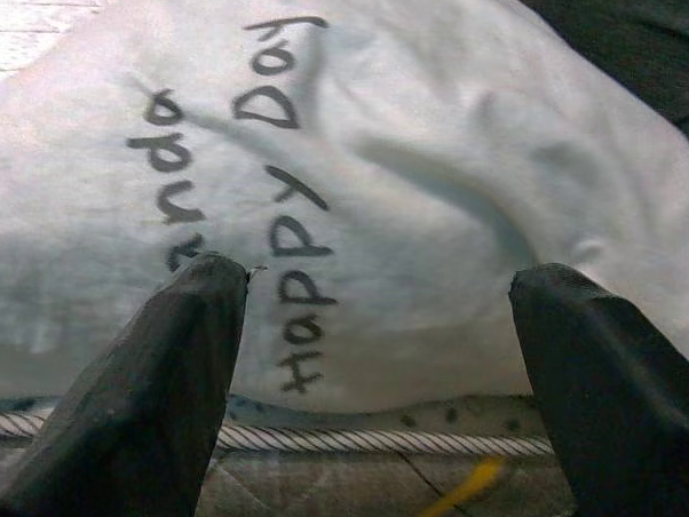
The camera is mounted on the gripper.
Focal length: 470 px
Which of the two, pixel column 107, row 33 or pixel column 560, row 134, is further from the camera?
As for pixel column 107, row 33 and pixel column 560, row 134, the farther away is pixel column 107, row 33.

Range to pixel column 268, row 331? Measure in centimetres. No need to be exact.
The distance from the camera to pixel column 268, row 331 is 18 centimeters.

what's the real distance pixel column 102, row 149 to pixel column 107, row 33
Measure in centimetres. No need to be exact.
The direct distance between pixel column 102, row 149 and pixel column 107, row 33 works out to 7 centimeters.

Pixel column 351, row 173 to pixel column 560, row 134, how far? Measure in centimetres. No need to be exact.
Going straight from pixel column 351, row 173 to pixel column 560, row 134 covers 8 centimeters.

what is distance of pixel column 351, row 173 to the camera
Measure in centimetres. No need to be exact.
Pixel column 351, row 173 is at a depth of 16 centimeters.

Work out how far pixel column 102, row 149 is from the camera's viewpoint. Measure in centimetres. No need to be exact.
In camera coordinates, pixel column 102, row 149 has a depth of 17 centimeters.

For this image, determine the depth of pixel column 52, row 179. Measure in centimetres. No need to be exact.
Pixel column 52, row 179 sits 16 centimeters from the camera.

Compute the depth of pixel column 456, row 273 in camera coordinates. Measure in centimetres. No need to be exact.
Pixel column 456, row 273 appears at a camera distance of 17 centimeters.

